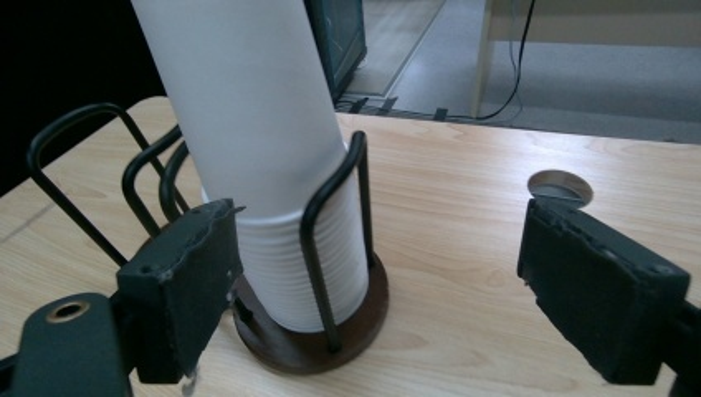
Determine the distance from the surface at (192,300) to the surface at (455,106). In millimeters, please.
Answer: 1675 mm
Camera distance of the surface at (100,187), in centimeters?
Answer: 38.2 cm
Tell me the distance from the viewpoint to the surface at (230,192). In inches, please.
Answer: 5.9 in
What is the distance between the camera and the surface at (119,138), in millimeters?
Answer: 455 mm
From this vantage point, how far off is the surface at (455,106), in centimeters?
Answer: 160.8 cm
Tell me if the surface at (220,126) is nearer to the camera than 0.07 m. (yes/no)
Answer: no
